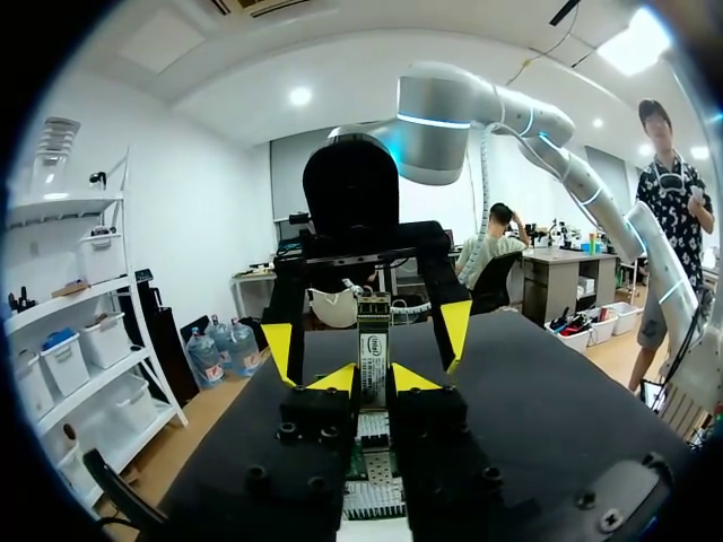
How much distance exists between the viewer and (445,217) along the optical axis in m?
2.94

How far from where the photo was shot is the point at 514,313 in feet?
2.00

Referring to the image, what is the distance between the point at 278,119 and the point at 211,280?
1982 mm

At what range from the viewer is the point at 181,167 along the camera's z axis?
1.55 metres

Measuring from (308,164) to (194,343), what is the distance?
193.1 centimetres

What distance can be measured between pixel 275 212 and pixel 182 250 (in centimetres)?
169.0

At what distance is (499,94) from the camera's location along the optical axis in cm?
23.1

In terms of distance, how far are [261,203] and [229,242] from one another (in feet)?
2.95

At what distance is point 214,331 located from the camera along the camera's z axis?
5.490ft

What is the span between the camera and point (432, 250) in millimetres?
163

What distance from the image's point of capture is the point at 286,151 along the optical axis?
2965mm

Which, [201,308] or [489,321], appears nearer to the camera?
[489,321]

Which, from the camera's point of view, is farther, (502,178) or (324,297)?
(502,178)

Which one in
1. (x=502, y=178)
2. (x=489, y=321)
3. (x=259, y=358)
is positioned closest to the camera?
(x=489, y=321)

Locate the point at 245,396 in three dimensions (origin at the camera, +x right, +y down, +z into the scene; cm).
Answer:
(-23.7, 22.6, 35.7)

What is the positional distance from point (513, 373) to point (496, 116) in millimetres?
428

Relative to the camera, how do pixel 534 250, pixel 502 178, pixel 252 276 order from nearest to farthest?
1. pixel 534 250
2. pixel 252 276
3. pixel 502 178

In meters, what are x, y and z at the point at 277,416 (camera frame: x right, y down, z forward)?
(-0.154, 0.226, 0.313)

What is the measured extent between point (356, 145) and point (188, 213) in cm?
244.7

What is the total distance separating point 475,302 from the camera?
5.688 ft

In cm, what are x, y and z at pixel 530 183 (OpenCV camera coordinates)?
(217.2, -127.8, 256.7)

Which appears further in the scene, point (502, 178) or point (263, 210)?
point (263, 210)

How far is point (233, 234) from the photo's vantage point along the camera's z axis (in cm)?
250.0
